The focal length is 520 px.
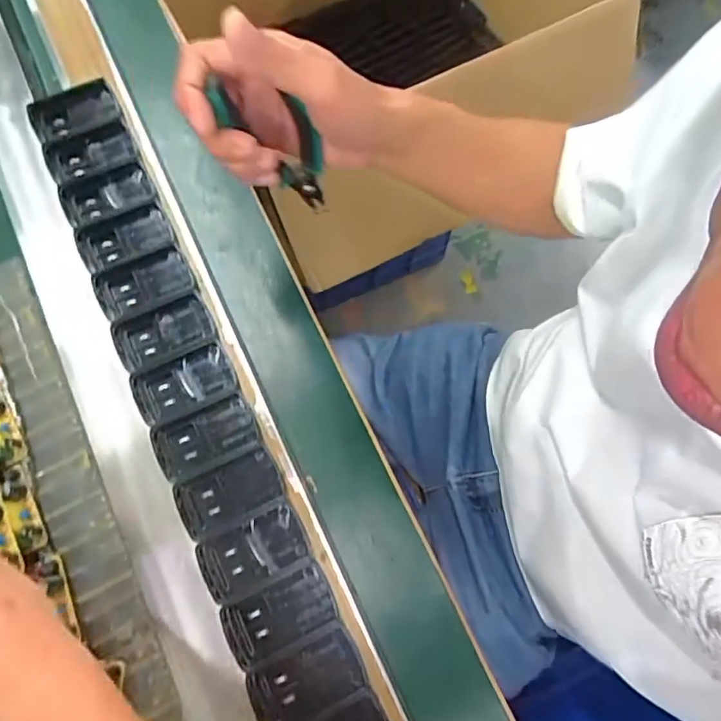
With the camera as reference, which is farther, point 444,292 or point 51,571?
point 444,292

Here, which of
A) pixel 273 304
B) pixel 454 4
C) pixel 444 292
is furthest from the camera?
pixel 444 292

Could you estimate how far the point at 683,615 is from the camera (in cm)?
25.9

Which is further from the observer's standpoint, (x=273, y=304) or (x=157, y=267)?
(x=273, y=304)

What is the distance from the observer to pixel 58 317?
16.13 inches

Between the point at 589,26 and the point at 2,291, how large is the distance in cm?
62.9

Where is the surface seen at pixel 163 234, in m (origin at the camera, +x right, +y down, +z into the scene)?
(-0.157, -0.100, 0.410)

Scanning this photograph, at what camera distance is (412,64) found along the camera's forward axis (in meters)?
0.819

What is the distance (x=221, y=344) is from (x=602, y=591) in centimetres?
32.6

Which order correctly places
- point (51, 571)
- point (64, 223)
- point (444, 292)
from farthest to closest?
1. point (444, 292)
2. point (64, 223)
3. point (51, 571)

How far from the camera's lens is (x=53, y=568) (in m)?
0.366

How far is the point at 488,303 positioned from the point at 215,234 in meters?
0.866

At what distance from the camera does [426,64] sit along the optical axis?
0.822 meters

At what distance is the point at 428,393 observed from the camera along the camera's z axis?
1.992 ft

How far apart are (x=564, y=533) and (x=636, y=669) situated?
0.132 m

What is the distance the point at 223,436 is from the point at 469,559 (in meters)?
0.307

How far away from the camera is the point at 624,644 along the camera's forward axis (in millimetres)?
326

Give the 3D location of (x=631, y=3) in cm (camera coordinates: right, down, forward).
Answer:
(28.6, -37.6, 54.3)

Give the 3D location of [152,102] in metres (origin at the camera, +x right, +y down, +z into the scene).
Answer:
(-0.233, -0.289, 0.577)

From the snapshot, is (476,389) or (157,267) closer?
(157,267)

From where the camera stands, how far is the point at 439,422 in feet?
1.967

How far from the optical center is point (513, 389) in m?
0.533

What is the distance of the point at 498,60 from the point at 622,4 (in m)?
0.149
